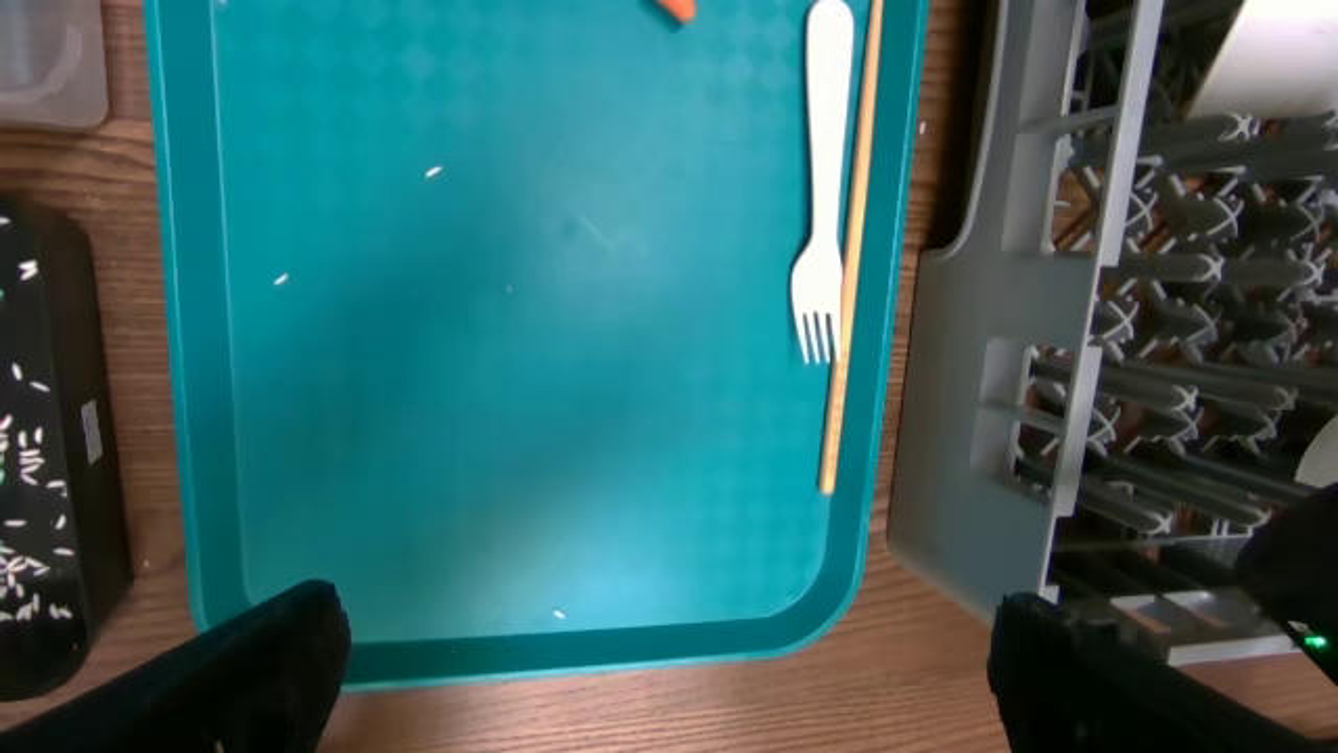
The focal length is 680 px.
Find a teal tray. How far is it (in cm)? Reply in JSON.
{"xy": [498, 396], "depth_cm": 30.1}
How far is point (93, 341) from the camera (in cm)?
25.9
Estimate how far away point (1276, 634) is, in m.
0.299
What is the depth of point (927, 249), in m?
0.336
